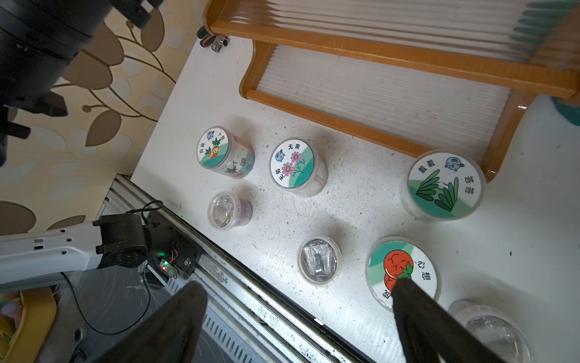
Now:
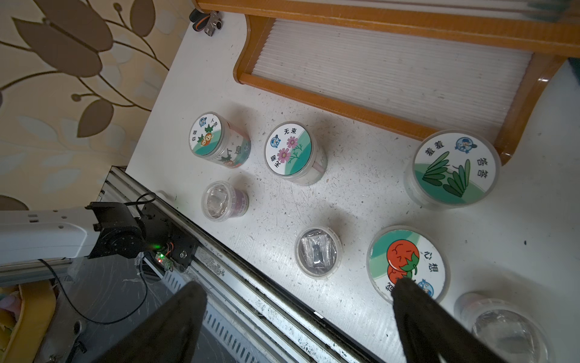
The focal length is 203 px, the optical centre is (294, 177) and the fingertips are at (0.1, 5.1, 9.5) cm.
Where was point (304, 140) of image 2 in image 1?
[307, 155]
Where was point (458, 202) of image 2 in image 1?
[448, 216]
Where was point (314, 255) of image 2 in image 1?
[315, 263]
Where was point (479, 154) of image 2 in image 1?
[466, 173]
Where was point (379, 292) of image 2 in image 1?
[376, 299]
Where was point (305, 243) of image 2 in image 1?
[307, 252]
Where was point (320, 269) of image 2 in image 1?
[322, 277]
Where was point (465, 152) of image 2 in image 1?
[454, 170]
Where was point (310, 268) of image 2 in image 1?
[312, 276]
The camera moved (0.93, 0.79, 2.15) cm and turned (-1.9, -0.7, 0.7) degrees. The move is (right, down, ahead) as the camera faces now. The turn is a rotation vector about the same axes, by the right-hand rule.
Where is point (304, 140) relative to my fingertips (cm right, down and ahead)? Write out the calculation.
Same point in image 1: (307, 155)
Lens distortion: small
Without the rotation = (307, 155) rotated by (1.9, 0.7, -0.7) degrees = (309, 148)
Disparity in y = 148 - 140 = 8 px, too small to triangulate
Estimated depth ~ 29.9 cm
Right of the camera ~ 1.4 cm
Down from the camera ~ -5.1 cm
Offset = (right, down, depth) - fingertips = (1.4, -5.1, 29.9) - (0.1, 5.1, 9.5) = (1.3, -10.2, 20.4) cm
Is that point where the fingertips would close? no
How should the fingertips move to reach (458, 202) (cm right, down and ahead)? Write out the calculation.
Same point in image 1: (448, 216)
Lens distortion: small
Without the rotation = (448, 216) rotated by (1.9, 0.7, -0.7) degrees = (451, 207)
Disparity in x = 451 - 458 = -7 px, too small to triangulate
Estimated depth ~ 21.9 cm
Right of the camera ~ 17.7 cm
Down from the camera ~ 2.5 cm
Offset = (right, down, depth) - fingertips = (17.7, 2.5, 21.9) - (0.1, 5.1, 9.5) = (17.6, -2.6, 12.4) cm
Is that point where the fingertips would close? no
